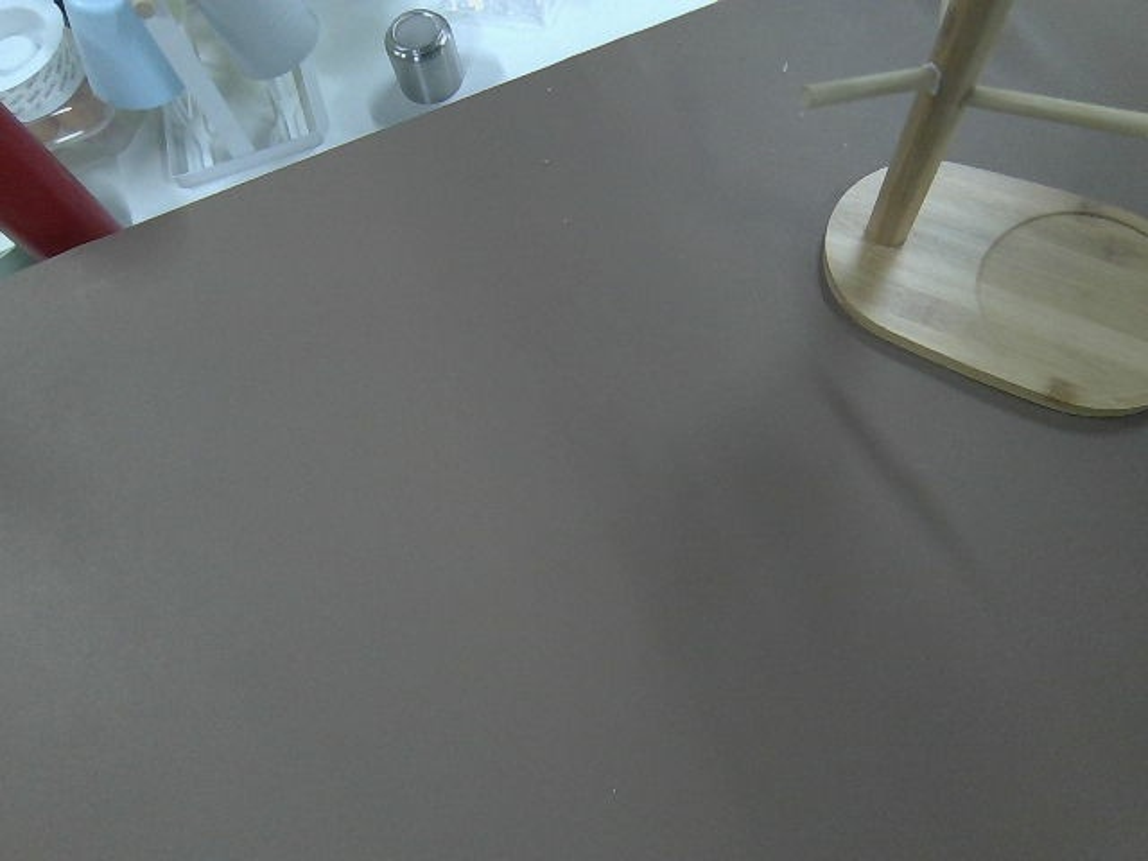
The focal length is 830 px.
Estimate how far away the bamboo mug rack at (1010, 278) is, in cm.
48.2
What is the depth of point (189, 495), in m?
0.486
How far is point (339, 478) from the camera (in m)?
0.481
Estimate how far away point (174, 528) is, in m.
0.479
